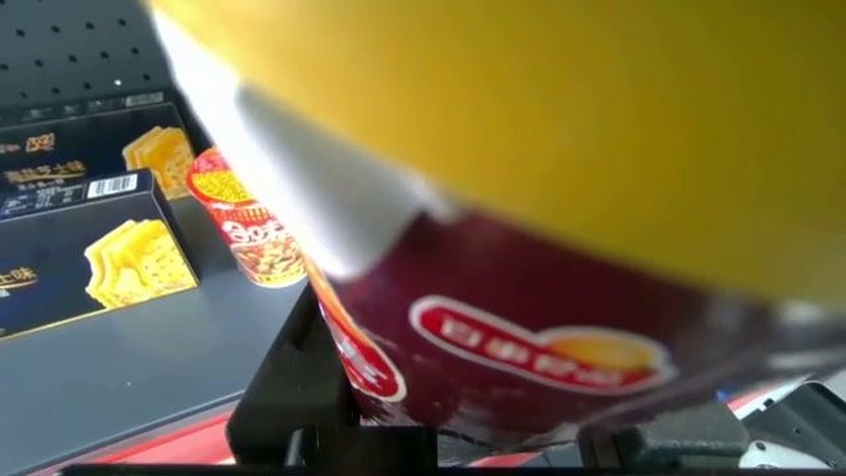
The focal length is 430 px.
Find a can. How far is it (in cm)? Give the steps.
Pixel: (259, 239)
Edges: (192, 165), (292, 283)
Span in pixels = √((292 − 192)² + (283 − 165)²) = 155 px
Real span ≈ 11.6 cm
Distance = focal length × real span / span in pixels = 430 × 11.6 / 155 = 32.2 cm
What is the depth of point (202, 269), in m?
0.362
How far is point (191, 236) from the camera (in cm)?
38.5
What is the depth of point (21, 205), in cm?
26.6
